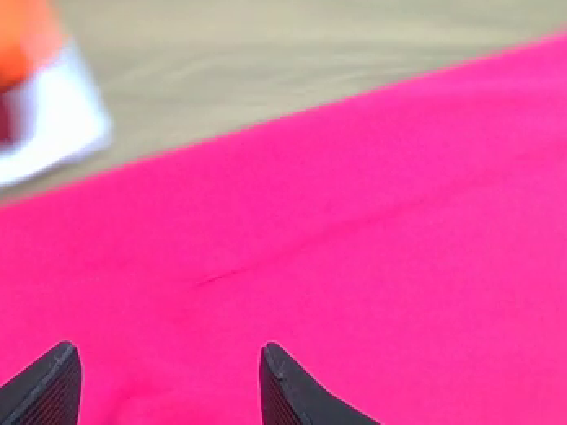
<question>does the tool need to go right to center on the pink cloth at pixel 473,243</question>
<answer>yes</answer>
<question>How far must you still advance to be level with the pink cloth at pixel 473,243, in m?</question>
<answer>0.219</answer>
